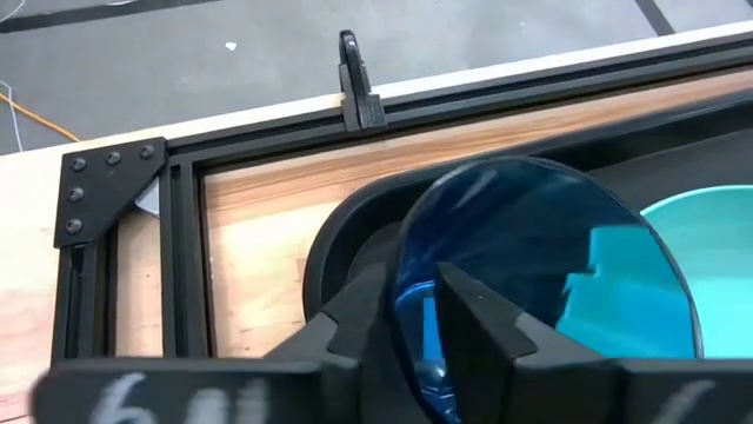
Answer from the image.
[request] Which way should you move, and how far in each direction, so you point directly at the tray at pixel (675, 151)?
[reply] Right 7.6 inches; up 0.3 inches.
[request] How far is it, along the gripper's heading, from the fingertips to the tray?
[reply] Roughly 6.3 inches.
